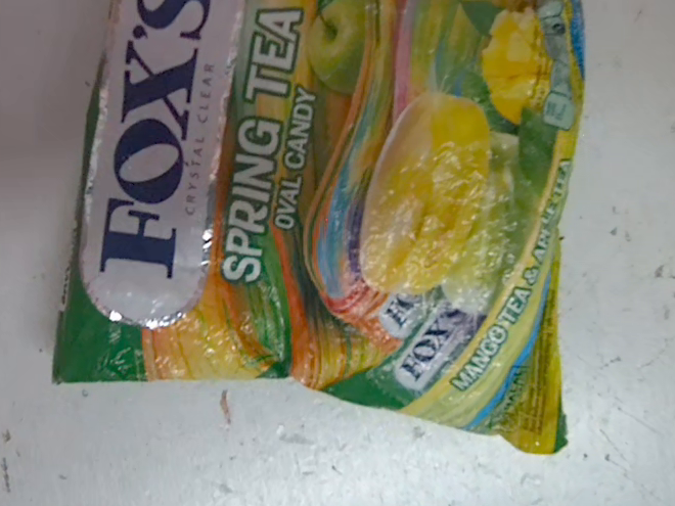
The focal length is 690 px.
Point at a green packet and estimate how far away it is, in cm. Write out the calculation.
Pixel: (340, 106)
Edges: (89, 118), (565, 189)
Apparent size = √((565 − 89)² + (189 − 118)²) = 481 px
Actual size ≈ 13.0 cm
Depth = focal length × actual size ÷ apparent size = 690 × 13.0 ÷ 481 = 18.6 cm
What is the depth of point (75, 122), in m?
0.204
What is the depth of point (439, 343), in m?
0.189
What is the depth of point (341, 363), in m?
0.190
